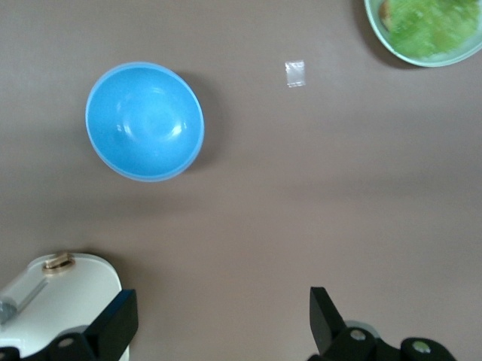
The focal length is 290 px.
<question>the blue bowl near [144, 121] how wide</question>
<answer>about 0.135 metres</answer>
<question>distance from camera to the blue bowl near [144, 121]?</question>
<answer>about 0.379 metres</answer>
